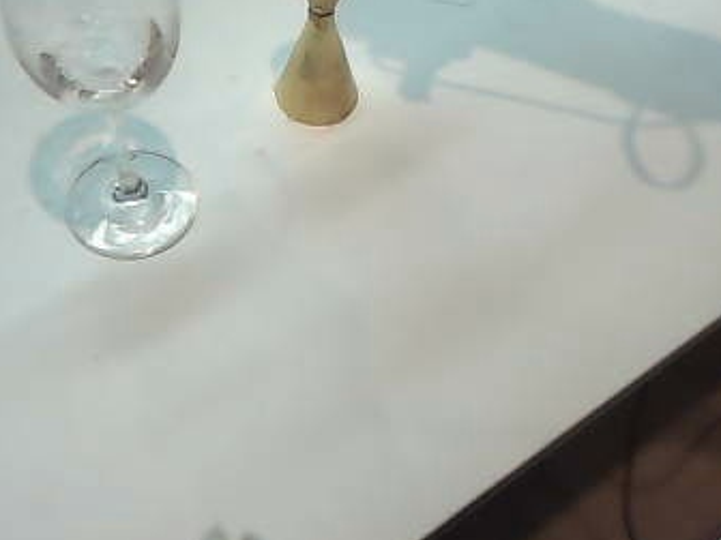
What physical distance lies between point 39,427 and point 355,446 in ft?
0.514

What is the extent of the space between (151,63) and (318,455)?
20.7 centimetres

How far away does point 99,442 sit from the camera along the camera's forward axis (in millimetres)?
483

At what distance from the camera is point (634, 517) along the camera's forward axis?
0.972 metres

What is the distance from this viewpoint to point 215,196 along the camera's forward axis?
564 millimetres

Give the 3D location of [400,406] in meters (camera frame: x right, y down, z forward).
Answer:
(0.020, 0.069, 0.504)

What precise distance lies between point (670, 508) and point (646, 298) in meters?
0.502

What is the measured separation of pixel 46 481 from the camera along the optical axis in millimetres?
472

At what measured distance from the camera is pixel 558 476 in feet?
3.249

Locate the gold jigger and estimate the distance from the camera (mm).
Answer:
(322, 24), 553 mm

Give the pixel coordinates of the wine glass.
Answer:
[101, 58]

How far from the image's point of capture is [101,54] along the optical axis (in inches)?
16.53

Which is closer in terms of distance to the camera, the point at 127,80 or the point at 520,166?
the point at 127,80

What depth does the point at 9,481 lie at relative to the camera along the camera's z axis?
47.1 cm

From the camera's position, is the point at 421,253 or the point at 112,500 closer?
the point at 112,500

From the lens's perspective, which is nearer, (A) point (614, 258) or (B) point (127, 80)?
(B) point (127, 80)

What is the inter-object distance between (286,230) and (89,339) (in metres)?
0.124

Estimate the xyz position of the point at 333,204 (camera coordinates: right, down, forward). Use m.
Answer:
(-0.016, -0.038, 0.567)

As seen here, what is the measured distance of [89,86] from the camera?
433mm
